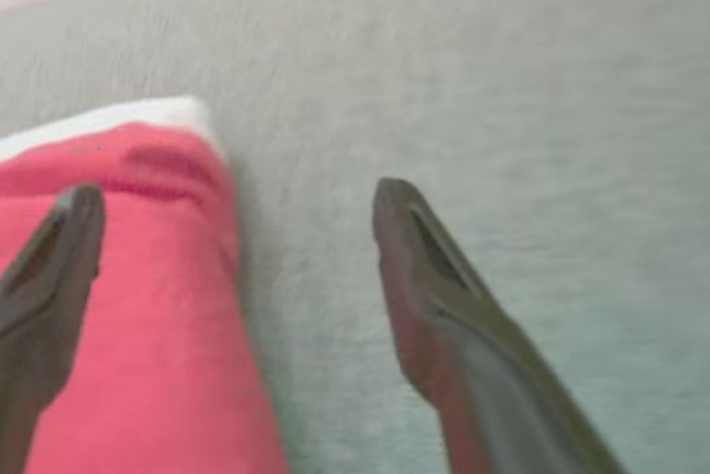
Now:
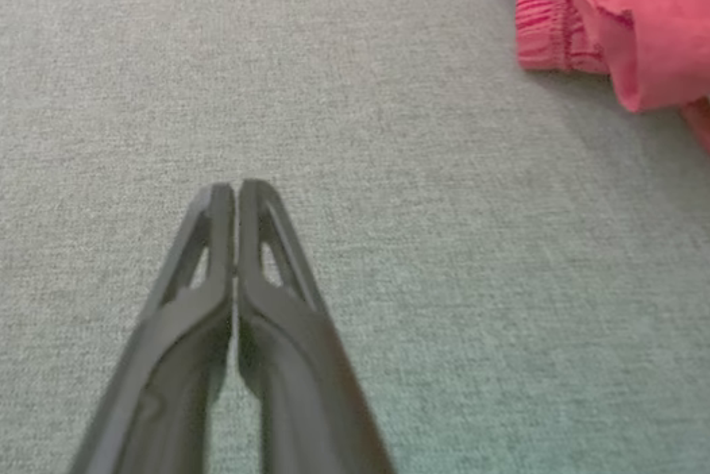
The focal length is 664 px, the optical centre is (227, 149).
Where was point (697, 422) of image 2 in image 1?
out of view
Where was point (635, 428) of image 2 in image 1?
out of view
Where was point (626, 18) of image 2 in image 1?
out of view
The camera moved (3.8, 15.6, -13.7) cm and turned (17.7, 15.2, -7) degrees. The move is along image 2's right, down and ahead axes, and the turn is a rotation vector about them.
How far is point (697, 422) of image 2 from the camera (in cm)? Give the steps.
In image 1: out of view, so can't triangulate
Depth by eye ≈ 13.8 cm
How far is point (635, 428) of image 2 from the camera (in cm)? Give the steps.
In image 1: out of view, so can't triangulate
Depth by eye ≈ 13.8 cm
